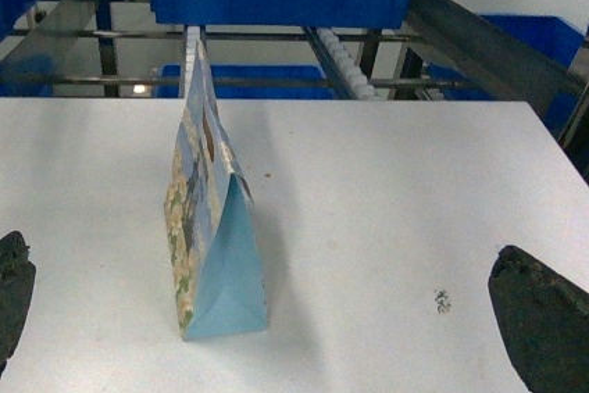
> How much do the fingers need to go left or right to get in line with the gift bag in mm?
left 9 mm
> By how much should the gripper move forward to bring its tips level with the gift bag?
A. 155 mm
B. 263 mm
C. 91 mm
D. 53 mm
A
